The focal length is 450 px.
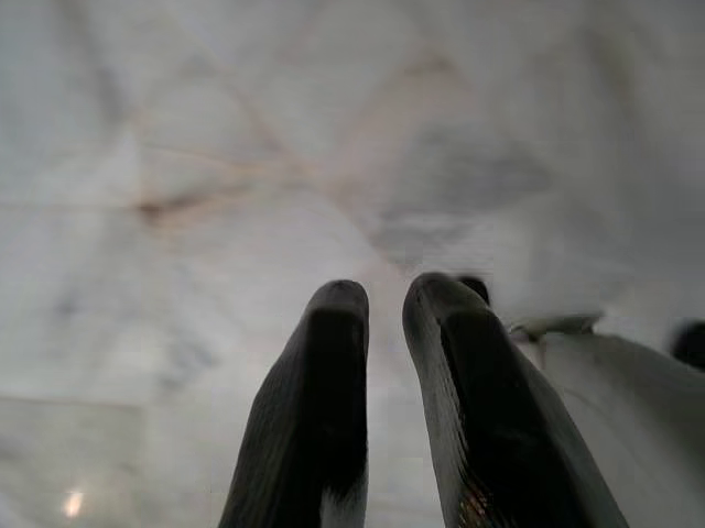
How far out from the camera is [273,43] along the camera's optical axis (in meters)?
0.76

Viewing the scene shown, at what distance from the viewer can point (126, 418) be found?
0.81 m

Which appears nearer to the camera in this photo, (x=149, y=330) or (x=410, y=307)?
(x=410, y=307)

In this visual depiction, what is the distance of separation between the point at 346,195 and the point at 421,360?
62.0cm

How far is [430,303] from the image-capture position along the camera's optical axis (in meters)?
0.08

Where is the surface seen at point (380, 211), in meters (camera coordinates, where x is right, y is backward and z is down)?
(0.039, -0.677, -0.075)

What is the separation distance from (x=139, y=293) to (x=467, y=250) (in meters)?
0.56

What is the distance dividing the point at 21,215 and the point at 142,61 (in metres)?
0.36

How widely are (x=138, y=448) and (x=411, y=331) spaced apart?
0.88m

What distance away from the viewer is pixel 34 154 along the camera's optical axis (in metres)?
0.82

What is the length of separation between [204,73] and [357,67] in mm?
264

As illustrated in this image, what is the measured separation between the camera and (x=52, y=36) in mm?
813

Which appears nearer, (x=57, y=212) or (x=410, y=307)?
(x=410, y=307)

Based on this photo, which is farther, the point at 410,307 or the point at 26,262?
the point at 26,262

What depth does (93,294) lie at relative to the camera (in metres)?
0.82

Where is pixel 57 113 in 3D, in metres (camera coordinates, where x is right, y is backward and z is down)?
(-0.530, -0.813, -0.266)

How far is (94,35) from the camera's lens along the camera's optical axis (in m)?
0.80

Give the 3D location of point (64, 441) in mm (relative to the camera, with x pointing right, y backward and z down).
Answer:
(-535, -839, 333)

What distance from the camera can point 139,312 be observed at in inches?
31.35

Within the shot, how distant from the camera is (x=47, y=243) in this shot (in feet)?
2.71

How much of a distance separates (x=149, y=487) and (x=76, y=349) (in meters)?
0.28
